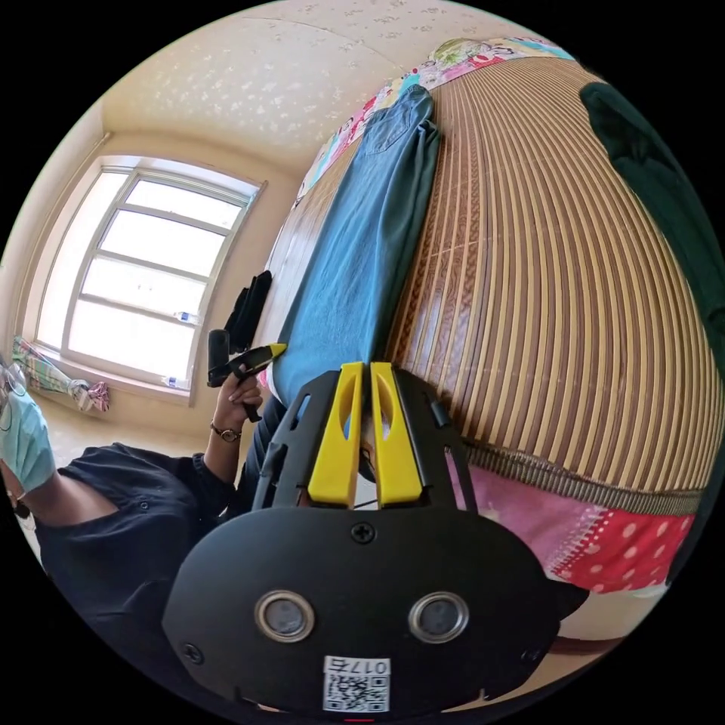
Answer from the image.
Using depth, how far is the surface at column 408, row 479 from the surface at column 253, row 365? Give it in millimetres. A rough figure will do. 327
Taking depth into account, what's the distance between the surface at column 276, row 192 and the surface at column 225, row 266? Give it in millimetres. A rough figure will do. 748
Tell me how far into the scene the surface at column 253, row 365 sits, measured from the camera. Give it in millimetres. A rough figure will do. 325
